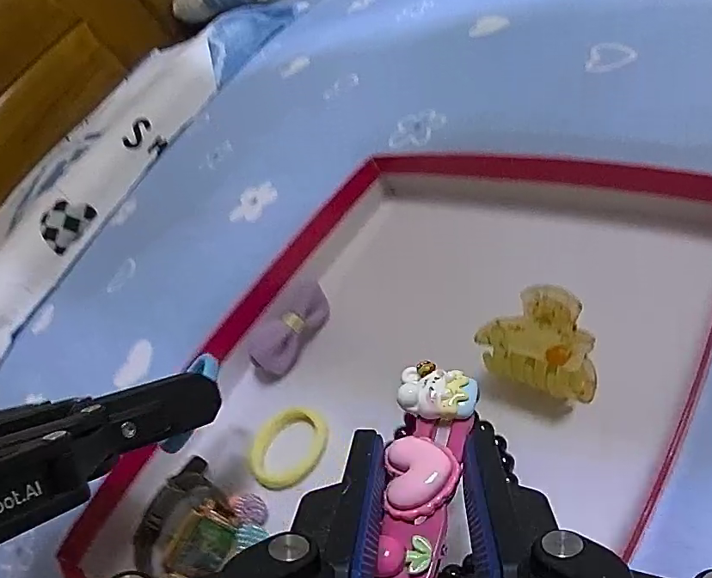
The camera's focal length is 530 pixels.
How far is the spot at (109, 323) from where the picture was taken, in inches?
about 15.7 in
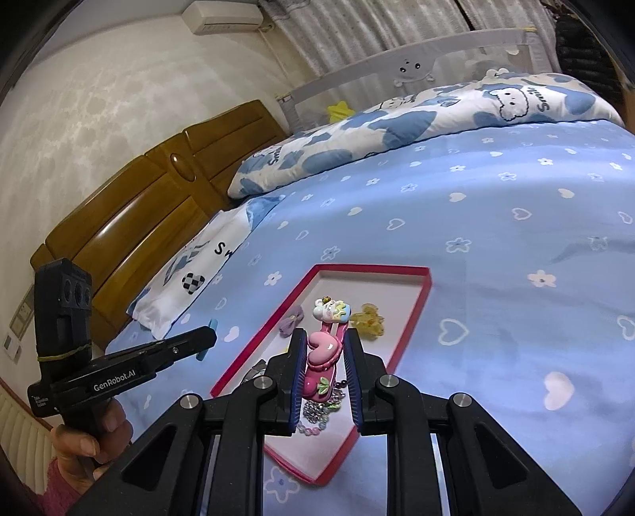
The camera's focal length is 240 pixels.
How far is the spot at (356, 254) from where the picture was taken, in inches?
about 17.4 in
